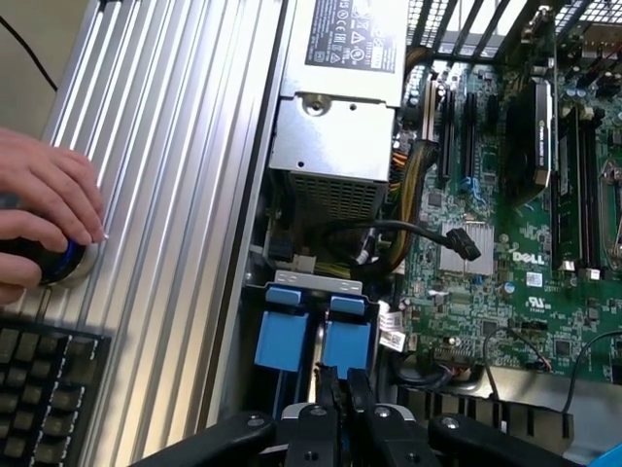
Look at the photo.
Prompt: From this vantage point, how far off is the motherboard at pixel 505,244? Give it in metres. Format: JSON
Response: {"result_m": 0.333}

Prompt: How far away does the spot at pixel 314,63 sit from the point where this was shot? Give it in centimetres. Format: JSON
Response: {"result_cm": 21.3}

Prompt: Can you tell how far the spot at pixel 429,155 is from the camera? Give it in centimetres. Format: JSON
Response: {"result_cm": 27.2}

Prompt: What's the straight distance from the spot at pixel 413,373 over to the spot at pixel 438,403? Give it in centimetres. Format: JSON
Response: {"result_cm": 7.5}

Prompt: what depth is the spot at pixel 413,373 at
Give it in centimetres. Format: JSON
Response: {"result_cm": 31.0}

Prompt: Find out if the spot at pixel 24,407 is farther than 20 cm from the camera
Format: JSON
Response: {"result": true}

